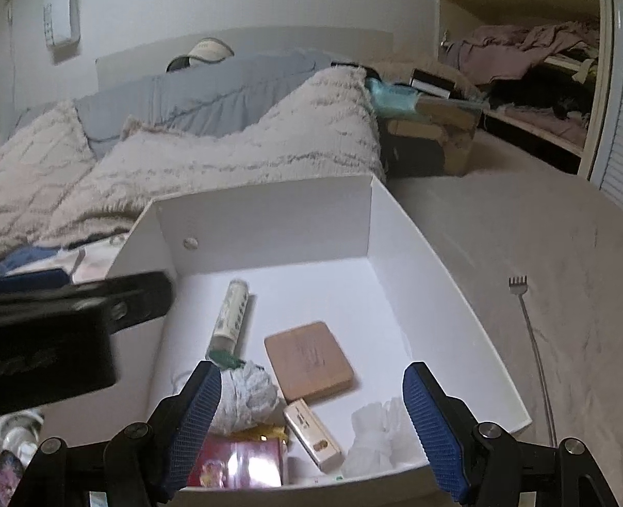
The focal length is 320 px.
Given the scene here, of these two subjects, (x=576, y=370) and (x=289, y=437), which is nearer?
(x=289, y=437)

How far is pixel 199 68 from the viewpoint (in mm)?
757

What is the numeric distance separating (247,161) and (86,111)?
63.5 centimetres

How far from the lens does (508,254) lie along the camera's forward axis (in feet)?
1.414

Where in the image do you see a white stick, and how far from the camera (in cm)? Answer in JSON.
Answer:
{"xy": [313, 436], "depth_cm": 20.3}

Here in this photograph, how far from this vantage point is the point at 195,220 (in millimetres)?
354

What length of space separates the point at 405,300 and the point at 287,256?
166 millimetres

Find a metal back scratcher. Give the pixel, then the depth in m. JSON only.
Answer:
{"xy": [535, 342], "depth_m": 0.293}

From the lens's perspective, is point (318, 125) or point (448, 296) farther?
point (318, 125)

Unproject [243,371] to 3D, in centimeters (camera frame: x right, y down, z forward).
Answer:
(-5.1, 8.7, 22.2)

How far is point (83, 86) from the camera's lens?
0.845 meters

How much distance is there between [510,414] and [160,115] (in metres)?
0.910

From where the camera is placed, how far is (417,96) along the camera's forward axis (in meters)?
0.601

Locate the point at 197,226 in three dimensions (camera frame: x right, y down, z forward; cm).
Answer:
(-13.5, -3.3, 36.0)

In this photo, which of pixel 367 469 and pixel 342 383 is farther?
pixel 342 383

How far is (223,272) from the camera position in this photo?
39.8 cm

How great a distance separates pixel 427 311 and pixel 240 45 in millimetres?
1137

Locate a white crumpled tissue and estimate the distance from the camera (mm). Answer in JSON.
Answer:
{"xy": [375, 433], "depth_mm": 191}

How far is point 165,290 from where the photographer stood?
116mm

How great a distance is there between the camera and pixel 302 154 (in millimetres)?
427
